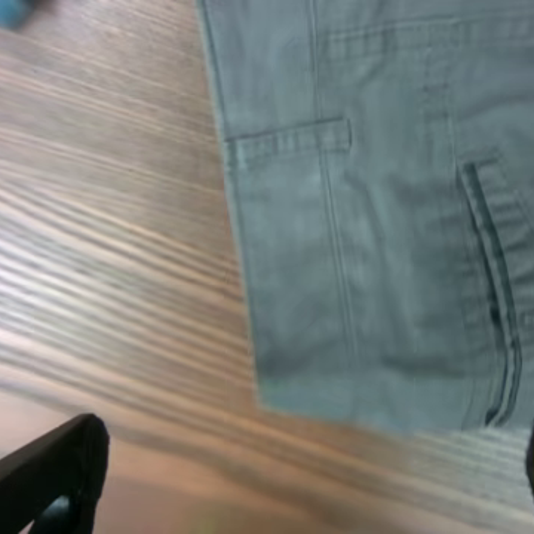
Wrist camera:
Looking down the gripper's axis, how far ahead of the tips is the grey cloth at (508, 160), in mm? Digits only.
152

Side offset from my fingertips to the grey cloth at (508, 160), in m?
right 0.088

